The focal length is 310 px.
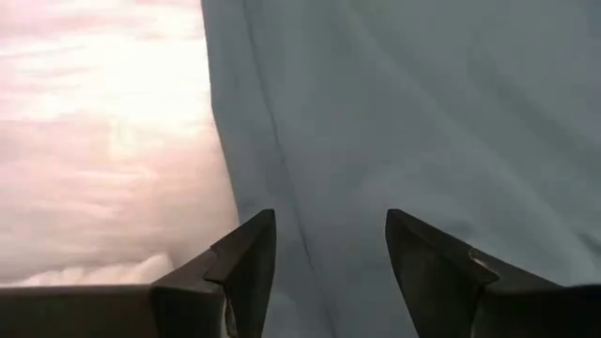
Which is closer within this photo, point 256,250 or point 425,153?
point 256,250

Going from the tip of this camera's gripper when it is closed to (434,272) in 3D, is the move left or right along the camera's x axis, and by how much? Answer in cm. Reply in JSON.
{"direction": "right", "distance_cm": 2.2}

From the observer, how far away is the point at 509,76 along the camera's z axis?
0.166 metres

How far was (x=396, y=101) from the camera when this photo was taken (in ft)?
0.528

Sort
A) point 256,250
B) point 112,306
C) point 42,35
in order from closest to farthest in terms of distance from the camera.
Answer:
point 112,306 < point 256,250 < point 42,35

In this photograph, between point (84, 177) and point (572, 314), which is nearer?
point (572, 314)

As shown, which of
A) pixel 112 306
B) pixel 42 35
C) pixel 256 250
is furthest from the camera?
pixel 42 35

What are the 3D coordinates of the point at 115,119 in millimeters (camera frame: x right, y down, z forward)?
(-85, -24, 137)

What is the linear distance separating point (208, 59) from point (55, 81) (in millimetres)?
64

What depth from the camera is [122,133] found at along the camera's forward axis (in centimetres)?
13.8

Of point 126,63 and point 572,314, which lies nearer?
point 572,314

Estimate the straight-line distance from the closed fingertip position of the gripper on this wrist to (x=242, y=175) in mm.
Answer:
58

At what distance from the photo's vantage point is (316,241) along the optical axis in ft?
0.505

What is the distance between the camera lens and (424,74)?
0.536 feet

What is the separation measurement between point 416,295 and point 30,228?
0.163 metres

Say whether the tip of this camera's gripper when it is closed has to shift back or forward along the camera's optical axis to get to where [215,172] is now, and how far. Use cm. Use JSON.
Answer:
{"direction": "forward", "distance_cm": 4.0}

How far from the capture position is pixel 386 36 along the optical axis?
0.520 ft

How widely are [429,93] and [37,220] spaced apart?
0.661 ft

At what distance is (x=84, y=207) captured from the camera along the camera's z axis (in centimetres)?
14.0

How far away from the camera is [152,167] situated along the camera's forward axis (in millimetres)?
144

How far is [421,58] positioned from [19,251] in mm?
216

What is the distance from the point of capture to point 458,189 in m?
0.161

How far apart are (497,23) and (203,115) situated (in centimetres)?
16.4

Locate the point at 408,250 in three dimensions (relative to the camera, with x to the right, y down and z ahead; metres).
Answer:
(0.030, 0.022, 0.086)

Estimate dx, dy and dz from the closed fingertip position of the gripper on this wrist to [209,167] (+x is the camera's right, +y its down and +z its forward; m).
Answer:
(-0.056, -0.021, 0.039)

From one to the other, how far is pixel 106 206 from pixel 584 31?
0.266 metres

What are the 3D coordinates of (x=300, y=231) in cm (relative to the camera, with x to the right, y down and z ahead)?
(-0.2, 3.0, 15.3)
